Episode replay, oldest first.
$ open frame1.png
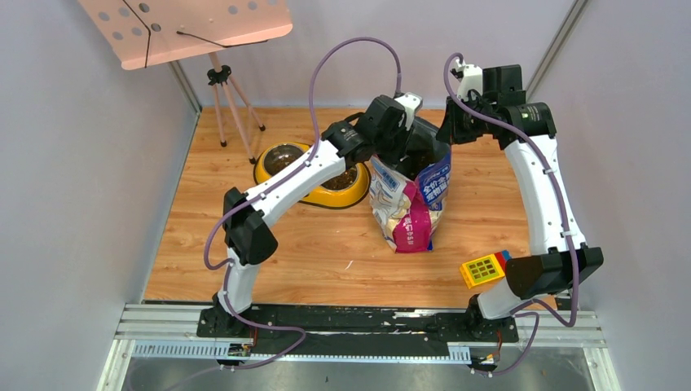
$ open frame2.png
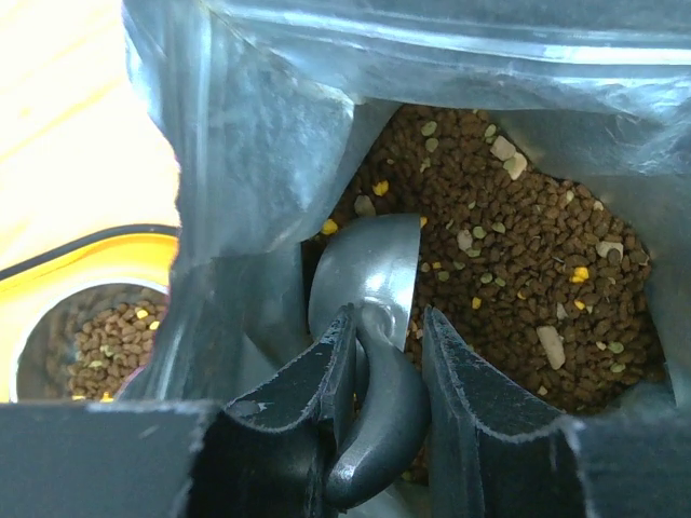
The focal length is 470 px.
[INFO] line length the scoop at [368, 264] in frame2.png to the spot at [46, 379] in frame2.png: 28.6 cm
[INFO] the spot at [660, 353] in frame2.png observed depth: 22.9 cm
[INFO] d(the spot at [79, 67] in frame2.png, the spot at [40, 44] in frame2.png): 3.5 cm
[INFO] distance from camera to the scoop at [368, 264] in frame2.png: 18.0 cm
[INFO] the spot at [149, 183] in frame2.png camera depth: 38.7 cm
